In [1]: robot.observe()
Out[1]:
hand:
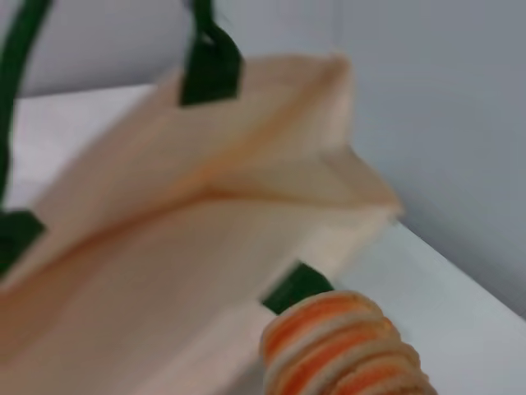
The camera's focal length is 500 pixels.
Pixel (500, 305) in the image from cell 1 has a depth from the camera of 43.6 cm.
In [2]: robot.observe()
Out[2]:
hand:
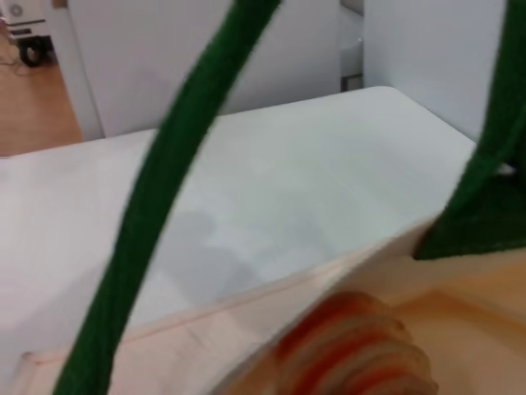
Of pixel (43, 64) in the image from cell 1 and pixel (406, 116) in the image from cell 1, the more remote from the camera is pixel (43, 64) in the image from cell 1.
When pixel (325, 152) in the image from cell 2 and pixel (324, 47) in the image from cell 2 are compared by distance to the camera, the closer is pixel (325, 152) in the image from cell 2.
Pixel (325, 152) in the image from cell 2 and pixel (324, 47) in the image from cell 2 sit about 19.2 cm from each other.
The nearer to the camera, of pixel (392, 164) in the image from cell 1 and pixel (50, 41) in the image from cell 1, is pixel (392, 164) in the image from cell 1.
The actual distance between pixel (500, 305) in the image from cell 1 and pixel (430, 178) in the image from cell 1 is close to 13.9 cm.
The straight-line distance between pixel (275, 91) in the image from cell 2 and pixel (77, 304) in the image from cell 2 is 40.2 cm.
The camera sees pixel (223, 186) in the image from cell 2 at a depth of 51.2 cm.
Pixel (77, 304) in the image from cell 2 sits 37.7 cm from the camera.
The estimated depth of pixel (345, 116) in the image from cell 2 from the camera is 62.8 cm.
